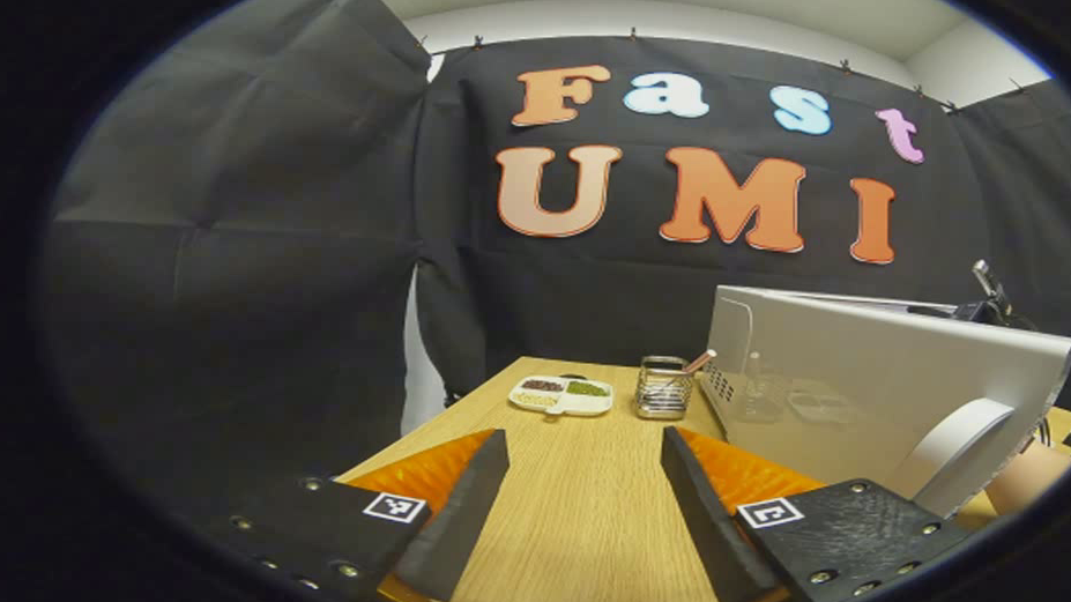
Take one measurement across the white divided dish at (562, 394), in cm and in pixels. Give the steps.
True span ≈ 17.7 cm
Opposite edges: (510, 392), (614, 397)
Span in pixels = √((614 − 510)² + (397 − 392)²) = 104 px
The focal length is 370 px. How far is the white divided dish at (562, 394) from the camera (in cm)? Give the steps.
Depth = focal length × true span ÷ span in pixels = 370 × 17.7 ÷ 104 = 63.0 cm
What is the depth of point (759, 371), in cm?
39.2
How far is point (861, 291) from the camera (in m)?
0.78
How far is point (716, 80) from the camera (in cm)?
85.2
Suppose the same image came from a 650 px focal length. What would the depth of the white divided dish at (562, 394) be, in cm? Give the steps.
Depth = focal length × true span ÷ span in pixels = 650 × 17.7 ÷ 104 = 110.6 cm
